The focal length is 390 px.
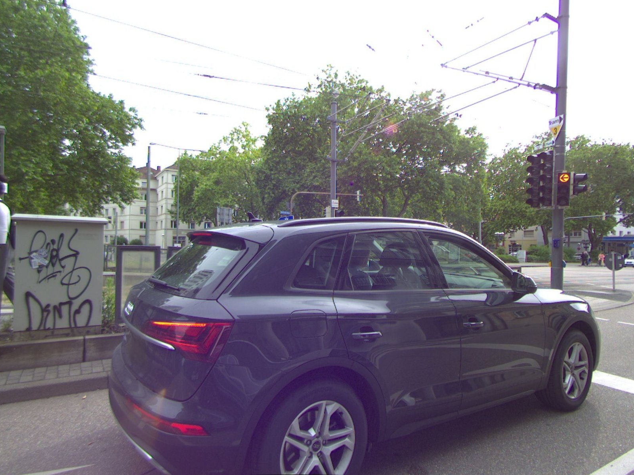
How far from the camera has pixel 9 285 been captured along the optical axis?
3727mm

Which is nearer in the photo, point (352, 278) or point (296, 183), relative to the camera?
point (352, 278)

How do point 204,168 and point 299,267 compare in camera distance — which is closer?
point 299,267

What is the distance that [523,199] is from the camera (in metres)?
10.4

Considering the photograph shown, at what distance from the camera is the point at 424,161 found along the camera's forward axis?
3753cm

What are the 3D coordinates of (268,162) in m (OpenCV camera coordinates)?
(-5.78, -8.52, 46.32)

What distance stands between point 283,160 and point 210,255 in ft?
144

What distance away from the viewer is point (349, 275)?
3.67 m

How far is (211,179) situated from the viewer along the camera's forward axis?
59267 mm

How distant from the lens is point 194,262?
10.0 ft

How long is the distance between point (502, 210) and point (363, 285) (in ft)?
264

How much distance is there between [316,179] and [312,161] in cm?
318

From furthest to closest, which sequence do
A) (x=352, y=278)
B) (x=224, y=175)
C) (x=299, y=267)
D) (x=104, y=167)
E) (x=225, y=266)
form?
(x=224, y=175)
(x=104, y=167)
(x=352, y=278)
(x=299, y=267)
(x=225, y=266)

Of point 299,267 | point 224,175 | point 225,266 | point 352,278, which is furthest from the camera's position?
point 224,175

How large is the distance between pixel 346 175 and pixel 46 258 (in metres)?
34.4

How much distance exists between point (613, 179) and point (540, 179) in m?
73.5

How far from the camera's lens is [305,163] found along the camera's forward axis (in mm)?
45650

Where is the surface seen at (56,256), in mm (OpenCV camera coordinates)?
(-2732, 194, 3962)

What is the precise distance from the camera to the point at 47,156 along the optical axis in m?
27.4

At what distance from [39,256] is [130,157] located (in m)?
31.7

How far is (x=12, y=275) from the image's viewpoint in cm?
375

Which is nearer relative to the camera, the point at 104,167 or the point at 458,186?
the point at 104,167

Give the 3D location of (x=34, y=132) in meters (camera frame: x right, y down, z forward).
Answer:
(-17.95, -6.40, 23.96)
